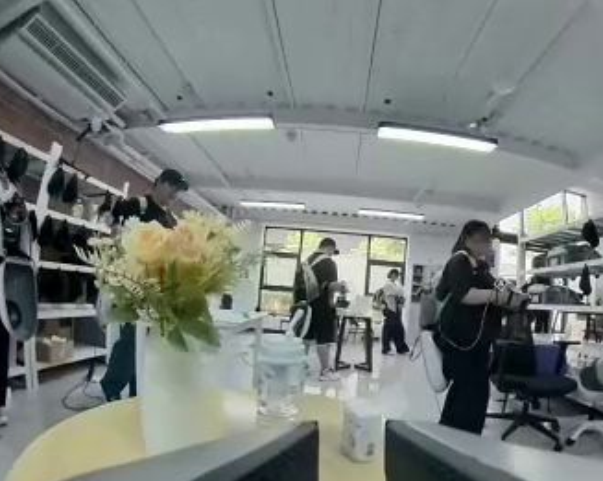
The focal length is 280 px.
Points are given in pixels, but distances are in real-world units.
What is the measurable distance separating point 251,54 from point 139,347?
2407 millimetres

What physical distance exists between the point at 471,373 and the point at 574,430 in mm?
1264

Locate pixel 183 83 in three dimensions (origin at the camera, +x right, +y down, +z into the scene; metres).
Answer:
(-1.241, -1.619, 2.734)

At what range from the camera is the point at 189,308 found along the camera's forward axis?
0.274m

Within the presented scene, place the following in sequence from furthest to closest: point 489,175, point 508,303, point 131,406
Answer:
point 489,175 > point 508,303 > point 131,406

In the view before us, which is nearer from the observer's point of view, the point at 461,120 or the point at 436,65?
the point at 436,65

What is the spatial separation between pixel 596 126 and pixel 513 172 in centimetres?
136.9

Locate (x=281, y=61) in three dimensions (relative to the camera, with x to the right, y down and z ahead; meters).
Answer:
(-0.226, -1.599, 2.371)

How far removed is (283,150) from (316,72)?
1585 millimetres

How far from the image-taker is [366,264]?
4.967 metres

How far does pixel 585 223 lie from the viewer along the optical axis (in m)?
1.809

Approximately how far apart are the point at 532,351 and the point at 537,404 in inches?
18.23

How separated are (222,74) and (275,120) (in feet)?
2.340

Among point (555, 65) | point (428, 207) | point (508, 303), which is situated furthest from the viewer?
point (428, 207)

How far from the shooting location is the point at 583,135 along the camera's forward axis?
210.8 centimetres

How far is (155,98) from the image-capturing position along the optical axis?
114.56 inches

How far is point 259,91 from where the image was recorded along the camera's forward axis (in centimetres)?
281.0

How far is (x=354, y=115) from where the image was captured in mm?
2899

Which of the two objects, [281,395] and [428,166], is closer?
[281,395]

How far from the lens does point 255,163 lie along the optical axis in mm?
4430

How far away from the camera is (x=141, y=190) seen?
160.19 inches

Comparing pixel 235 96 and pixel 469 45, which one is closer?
pixel 469 45

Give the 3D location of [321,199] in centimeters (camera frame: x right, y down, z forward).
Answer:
(35.8, -74.7, 512.4)
